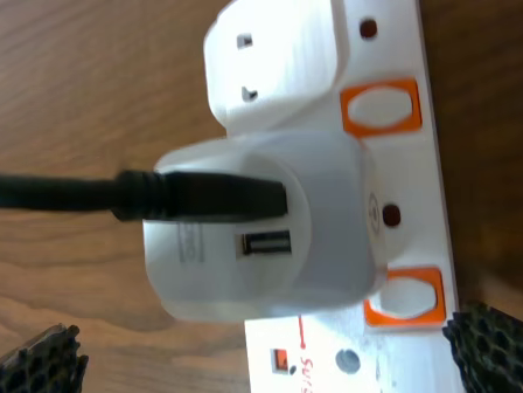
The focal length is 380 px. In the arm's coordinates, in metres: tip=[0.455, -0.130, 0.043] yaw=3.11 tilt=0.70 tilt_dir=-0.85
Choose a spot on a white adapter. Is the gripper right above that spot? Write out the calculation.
White adapter: at (266, 253)
Where the gripper would land: (297, 324)
Offset right in the image ~ 0.007 m (measured in the arm's xy plane; from this camera angle, the point appears left of the landing spot)
Offset up in the image ~ 0.024 m
Image right, in the arm's axes = (cos(yaw), sin(yaw)) = (cos(3.11), sin(3.11)) = (-1.000, 0.032)
Image up, in the arm's axes = (-sin(yaw), cos(yaw)) = (-0.032, -1.000)
Move = offset right * image right + offset up * image up = 0.007 * (-1.000, 0.032) + 0.024 * (-0.032, -1.000) = (-0.008, -0.024) m
Goal = tip + move = (0.455, -0.130) + (-0.008, -0.024) = (0.447, -0.154) m
Distance to move = sqrt((-0.008)**2 + (-0.024)**2) = 0.025 m
Lined up (within 0.02 m)? 0.025 >= 0.02, so no
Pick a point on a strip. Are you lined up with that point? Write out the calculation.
Strip: at (371, 380)
Where the gripper would land: (297, 324)
Offset right in the image ~ 0.023 m
Offset up in the image ~ -0.014 m
Image right, in the arm's axes = (cos(yaw), sin(yaw)) = (cos(3.11), sin(3.11)) = (-1.000, 0.032)
Image up, in the arm's axes = (-sin(yaw), cos(yaw)) = (-0.032, -1.000)
Move = offset right * image right + offset up * image up = 0.023 * (-1.000, 0.032) + (-0.014) * (-0.032, -1.000) = (-0.023, 0.015) m
Goal = tip + move = (0.455, -0.130) + (-0.023, 0.015) = (0.432, -0.115) m
Distance to move = sqrt((-0.023)**2 + 0.015**2) = 0.027 m
Lined up (within 0.02 m)? 0.027 >= 0.02, so no
